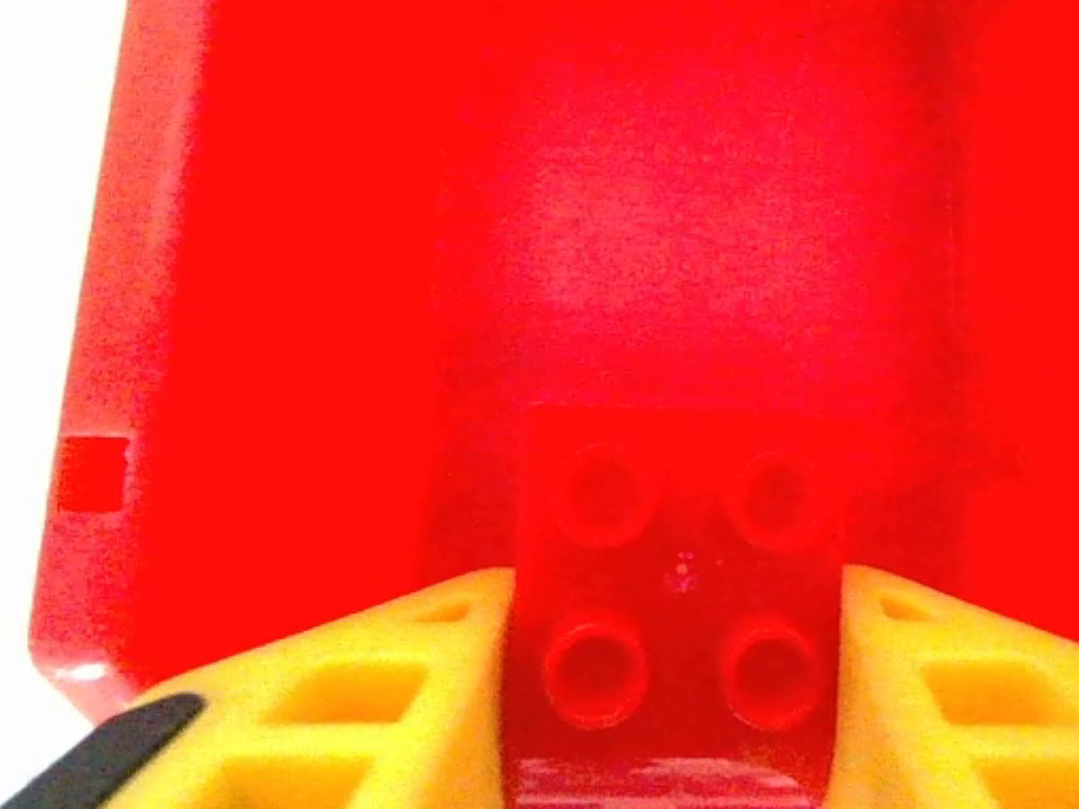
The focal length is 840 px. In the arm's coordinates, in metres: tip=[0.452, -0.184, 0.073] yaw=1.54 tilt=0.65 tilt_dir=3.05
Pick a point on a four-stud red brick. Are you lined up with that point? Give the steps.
Four-stud red brick: at (678, 514)
Where the gripper would land if lowered straight down: (670, 611)
Offset right in the image: about 0.001 m
Offset up in the image: about 0.012 m
Image right, in the arm's axes = (cos(yaw), sin(yaw)) = (cos(1.54), sin(1.54)) = (0.031, 1.000)
Image up, in the arm's axes = (-sin(yaw), cos(yaw)) = (-1.000, 0.031)
Move = offset right * image right + offset up * image up = 0.001 * (0.031, 1.000) + 0.012 * (-1.000, 0.031) = (-0.012, 0.001) m
Target = tip + move = (0.452, -0.184) + (-0.012, 0.001) = (0.440, -0.183) m
Distance to move = sqrt((-0.012)^2 + 0.001^2) = 0.012 m
Lined up (within 0.02 m)? 0.012 < 0.02, so yes
